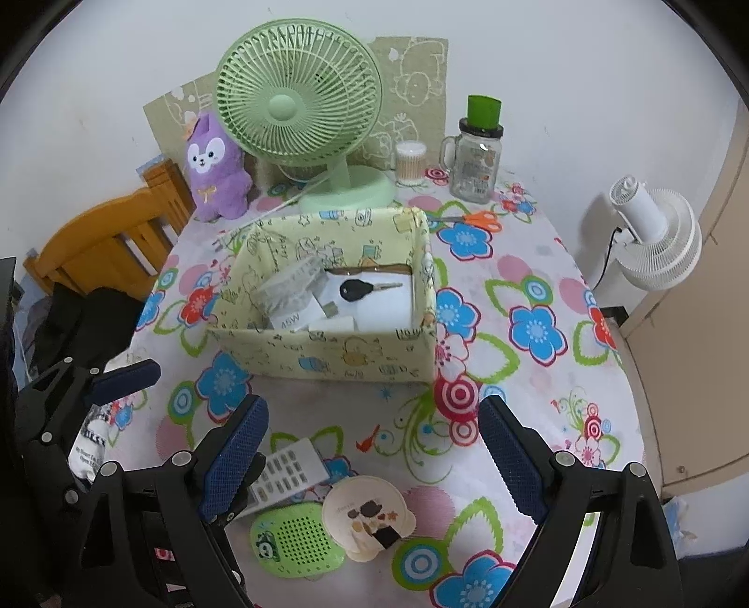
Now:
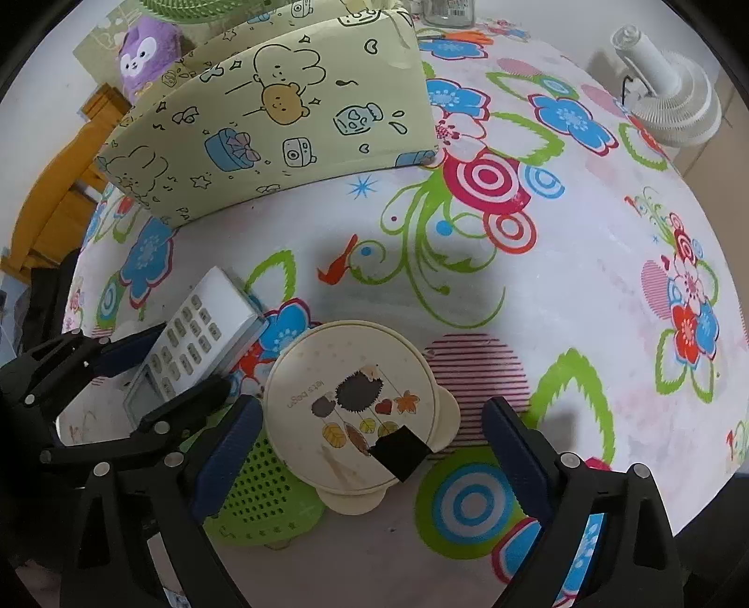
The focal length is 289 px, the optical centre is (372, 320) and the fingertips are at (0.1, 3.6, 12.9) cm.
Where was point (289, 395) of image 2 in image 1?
[337, 506]
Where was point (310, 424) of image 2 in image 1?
[346, 520]
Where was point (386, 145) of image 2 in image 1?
[404, 379]
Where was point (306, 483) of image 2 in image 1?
[340, 546]
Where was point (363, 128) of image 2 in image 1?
[394, 372]
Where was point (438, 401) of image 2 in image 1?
[407, 517]
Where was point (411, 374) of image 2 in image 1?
[395, 504]
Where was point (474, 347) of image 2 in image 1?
[430, 493]
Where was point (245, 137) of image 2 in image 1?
[325, 363]
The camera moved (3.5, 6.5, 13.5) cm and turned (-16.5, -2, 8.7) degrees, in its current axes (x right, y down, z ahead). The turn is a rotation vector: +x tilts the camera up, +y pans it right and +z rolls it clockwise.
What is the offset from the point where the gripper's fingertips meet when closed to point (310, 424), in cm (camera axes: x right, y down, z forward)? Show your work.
Match in image 1: (346, 520)
Lens distortion: too large to triangulate
Depth by eye ≈ 11.1 cm
Right of the camera ≈ -2.5 cm
Down from the camera ≈ 4.3 cm
From the fingertips = (right, down, depth) - fingertips = (-2.5, 4.3, 11.1) - (0.1, 3.6, 12.9) = (-2.6, 0.7, -1.8) cm
Between the fingers? maybe
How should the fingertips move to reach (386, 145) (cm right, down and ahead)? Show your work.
Match in image 1: (404, 379)
Lens distortion: too large to triangulate
Depth by eye ≈ 13.4 cm
Right of the camera ≈ 0.8 cm
Down from the camera ≈ -9.4 cm
From the fingertips = (right, down, depth) - fingertips = (0.8, -9.4, 13.4) - (0.1, 3.6, 12.9) = (0.7, -13.0, 0.5) cm
Between the fingers? no
